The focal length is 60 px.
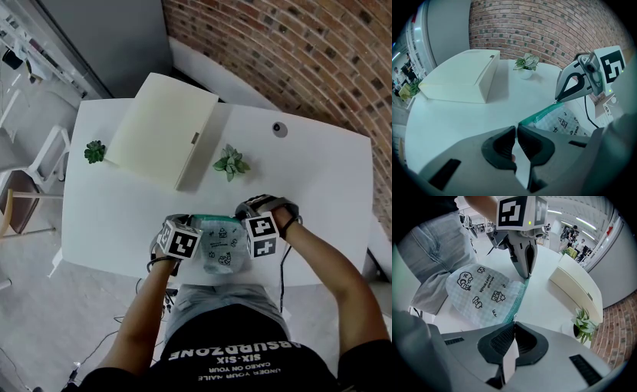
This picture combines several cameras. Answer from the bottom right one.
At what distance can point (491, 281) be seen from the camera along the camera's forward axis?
122 millimetres

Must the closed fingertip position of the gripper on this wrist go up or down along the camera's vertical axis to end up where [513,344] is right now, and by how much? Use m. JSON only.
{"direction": "down", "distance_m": 0.054}

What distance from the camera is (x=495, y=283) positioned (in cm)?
12.8

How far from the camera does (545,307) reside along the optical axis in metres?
0.145

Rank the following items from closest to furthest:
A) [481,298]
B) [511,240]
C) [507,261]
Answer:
[511,240], [481,298], [507,261]

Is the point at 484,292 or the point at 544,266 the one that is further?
the point at 544,266

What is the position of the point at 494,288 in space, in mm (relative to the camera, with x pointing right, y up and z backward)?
(-47, 12, -123)

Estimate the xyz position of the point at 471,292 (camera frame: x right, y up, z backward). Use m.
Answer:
(-0.088, 0.004, -0.097)

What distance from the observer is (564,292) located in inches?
6.99

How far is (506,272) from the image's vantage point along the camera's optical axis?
0.190 m

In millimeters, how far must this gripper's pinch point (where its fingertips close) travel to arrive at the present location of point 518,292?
65

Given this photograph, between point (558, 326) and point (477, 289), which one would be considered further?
point (558, 326)

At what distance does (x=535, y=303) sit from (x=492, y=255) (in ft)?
0.930

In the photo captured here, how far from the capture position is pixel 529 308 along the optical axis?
13.9 cm

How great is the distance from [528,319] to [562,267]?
0.192 m

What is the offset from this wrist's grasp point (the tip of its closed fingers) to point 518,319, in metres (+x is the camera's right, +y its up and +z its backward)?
(0.015, -0.006, -0.017)

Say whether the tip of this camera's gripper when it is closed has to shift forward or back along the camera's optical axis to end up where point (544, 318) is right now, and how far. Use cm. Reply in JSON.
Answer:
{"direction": "forward", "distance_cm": 2.4}

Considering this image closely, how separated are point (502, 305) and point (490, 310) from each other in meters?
0.027

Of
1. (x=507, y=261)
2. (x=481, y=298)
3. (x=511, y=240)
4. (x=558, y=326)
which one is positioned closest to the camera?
(x=511, y=240)

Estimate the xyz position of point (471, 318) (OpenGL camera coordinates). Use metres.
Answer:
(-0.090, -0.050, -0.095)

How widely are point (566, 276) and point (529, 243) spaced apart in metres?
0.143

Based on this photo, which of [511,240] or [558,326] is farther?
[558,326]

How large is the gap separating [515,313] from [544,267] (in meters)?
0.235

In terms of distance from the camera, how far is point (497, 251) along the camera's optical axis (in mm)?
258

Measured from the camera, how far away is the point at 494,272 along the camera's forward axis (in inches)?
5.30

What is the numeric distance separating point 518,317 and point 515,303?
0.033 meters

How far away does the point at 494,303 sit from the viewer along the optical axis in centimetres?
11.2
